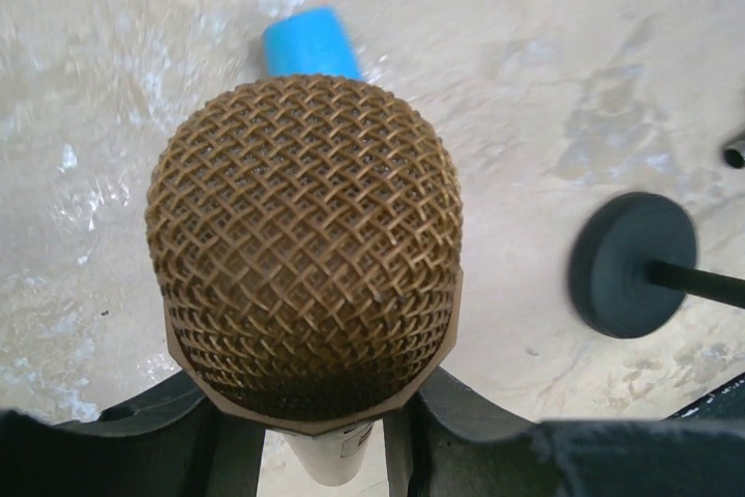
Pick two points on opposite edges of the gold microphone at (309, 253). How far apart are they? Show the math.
Actual size ≈ 5.8 cm
Edges: (168, 145), (444, 356)
Size in the image = √((444 - 168)² + (356 - 145)²) = 347 px
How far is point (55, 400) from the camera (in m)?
0.245
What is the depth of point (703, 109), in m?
0.319
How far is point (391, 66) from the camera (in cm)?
24.9
